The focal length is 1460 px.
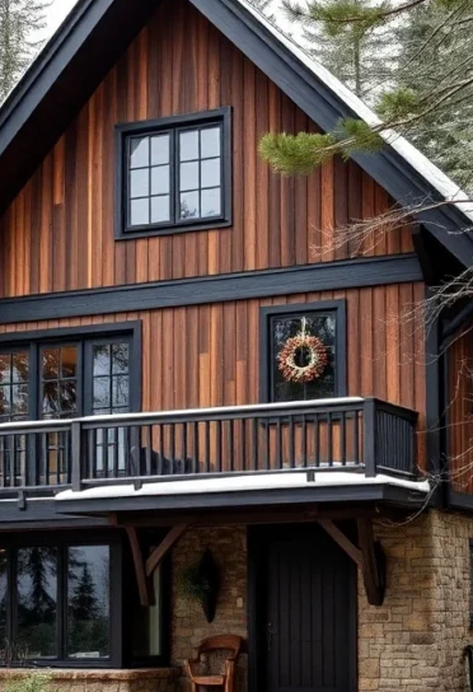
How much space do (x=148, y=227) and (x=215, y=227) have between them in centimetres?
98

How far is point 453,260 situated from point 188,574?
4.88 meters

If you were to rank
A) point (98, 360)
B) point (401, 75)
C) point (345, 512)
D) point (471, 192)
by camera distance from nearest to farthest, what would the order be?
point (345, 512), point (98, 360), point (471, 192), point (401, 75)

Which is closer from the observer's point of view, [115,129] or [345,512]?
[345,512]

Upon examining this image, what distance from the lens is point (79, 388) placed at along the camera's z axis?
1862 centimetres

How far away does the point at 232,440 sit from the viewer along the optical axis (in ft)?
53.3

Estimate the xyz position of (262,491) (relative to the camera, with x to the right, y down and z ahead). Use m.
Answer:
(0.27, 1.52, 15.37)

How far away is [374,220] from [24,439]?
6.72m

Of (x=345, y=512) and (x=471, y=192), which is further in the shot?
(x=471, y=192)

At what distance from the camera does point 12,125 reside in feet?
59.7

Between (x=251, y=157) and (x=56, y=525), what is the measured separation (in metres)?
5.06

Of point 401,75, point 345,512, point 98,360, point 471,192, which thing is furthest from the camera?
point 401,75

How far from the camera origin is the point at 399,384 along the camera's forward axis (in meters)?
16.5

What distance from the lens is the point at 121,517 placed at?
1663 centimetres

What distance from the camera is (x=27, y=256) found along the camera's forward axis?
19157 mm

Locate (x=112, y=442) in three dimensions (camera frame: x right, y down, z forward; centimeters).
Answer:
(-152, 118, 1791)

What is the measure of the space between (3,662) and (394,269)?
23.0ft

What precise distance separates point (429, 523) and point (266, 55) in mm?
5653

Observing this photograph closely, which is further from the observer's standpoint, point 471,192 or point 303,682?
point 471,192

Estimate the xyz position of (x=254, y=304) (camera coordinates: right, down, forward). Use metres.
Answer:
(0.22, -0.50, 17.55)

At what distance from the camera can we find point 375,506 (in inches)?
609

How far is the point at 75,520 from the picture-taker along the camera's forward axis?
1754cm

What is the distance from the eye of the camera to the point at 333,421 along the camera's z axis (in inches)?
647
